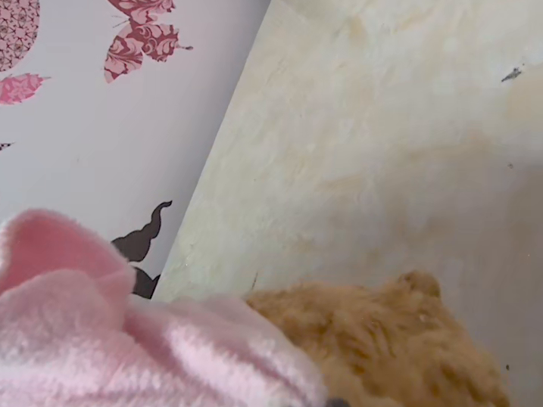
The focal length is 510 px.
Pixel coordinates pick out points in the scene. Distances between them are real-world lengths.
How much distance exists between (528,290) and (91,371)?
206mm

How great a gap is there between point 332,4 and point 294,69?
0.087 m

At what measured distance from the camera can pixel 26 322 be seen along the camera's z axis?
113 millimetres

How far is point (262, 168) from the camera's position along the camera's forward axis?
0.576 m

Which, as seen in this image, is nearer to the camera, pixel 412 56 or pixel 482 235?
pixel 482 235

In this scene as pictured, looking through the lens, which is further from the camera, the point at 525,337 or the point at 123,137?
the point at 123,137

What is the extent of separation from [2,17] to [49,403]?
736 mm

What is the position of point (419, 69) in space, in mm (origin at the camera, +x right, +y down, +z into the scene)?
(117, -100, 382)

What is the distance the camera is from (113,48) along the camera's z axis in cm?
77.5

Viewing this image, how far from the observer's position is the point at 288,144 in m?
0.538

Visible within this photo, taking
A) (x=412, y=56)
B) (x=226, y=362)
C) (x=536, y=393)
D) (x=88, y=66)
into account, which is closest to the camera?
(x=226, y=362)

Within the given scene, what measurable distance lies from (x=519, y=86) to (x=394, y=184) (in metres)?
0.107

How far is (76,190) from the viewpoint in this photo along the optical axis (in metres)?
0.760

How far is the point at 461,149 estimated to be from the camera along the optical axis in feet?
1.018

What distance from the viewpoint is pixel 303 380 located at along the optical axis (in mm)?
95

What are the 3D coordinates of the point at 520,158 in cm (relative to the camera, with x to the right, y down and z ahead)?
(13.8, -2.4, 26.8)

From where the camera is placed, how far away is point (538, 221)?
9.72 inches

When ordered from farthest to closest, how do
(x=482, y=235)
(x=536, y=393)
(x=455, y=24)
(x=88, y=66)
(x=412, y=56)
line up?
1. (x=88, y=66)
2. (x=412, y=56)
3. (x=455, y=24)
4. (x=482, y=235)
5. (x=536, y=393)

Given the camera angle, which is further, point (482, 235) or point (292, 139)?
point (292, 139)

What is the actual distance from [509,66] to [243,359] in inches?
10.75

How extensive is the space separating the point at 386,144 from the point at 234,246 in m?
0.234

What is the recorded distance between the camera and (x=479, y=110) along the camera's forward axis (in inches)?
12.15

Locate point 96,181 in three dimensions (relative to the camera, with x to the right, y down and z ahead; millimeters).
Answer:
(-251, -36, 772)
